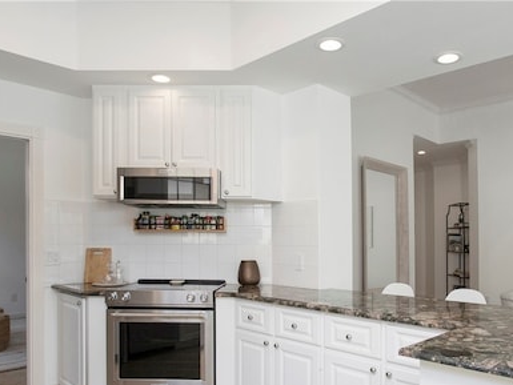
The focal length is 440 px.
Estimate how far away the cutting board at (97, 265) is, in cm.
361.1
